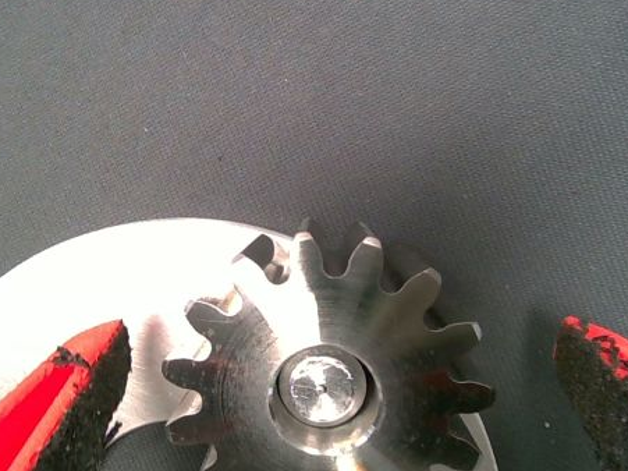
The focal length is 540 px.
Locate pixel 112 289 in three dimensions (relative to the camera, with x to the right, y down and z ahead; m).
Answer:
(-0.044, 0.012, 0.115)

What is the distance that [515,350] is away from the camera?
121mm

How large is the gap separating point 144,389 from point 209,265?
0.103 feet

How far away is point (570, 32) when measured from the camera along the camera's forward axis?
0.368ft

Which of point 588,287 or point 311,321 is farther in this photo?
point 588,287

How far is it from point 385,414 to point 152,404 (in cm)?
5.8

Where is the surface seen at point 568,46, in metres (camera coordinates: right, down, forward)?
(0.055, -0.040, 0.113)

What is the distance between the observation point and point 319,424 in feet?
0.28

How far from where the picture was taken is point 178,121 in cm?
11.6

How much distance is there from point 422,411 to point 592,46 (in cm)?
8.4

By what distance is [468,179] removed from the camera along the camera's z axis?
0.12 meters

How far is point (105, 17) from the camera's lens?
0.11m

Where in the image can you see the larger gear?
[325,383]

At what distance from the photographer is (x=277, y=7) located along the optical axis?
113 millimetres

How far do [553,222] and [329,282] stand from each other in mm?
60

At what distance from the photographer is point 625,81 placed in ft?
0.37

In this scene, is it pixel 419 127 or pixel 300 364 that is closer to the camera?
pixel 300 364

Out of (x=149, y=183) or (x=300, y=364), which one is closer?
(x=300, y=364)

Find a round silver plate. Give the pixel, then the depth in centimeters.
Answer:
(52, 301), 11.6 centimeters
